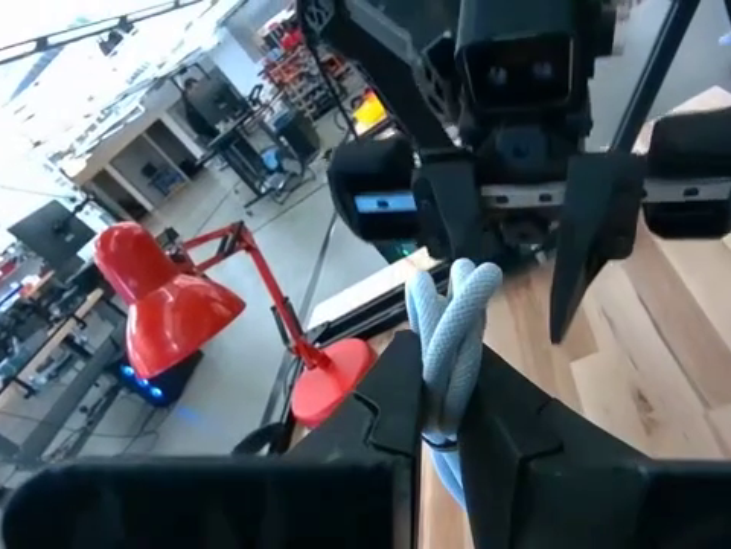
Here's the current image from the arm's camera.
Which is at a greater distance from the camera, the surface at x=8, y=388 or the surface at x=361, y=180?
Answer:
The surface at x=8, y=388.
Depth of the surface at x=150, y=404 from the viewer? Roughly is fine.
Answer:
3.9 meters.
Work out whether the surface at x=195, y=395 or the surface at x=9, y=77 is the more distant one.
Answer:
The surface at x=9, y=77.
Please determine whether the surface at x=681, y=418 is closer to the camera than the surface at x=44, y=439.
Answer:
Yes.
Between the surface at x=9, y=77 and the surface at x=44, y=439, how far is it? Roughly is fine.
Answer:
3.4 meters.
Distance between the surface at x=195, y=395 and the surface at x=681, y=418 please
Roughly is fine.
Answer:
3.7 meters.
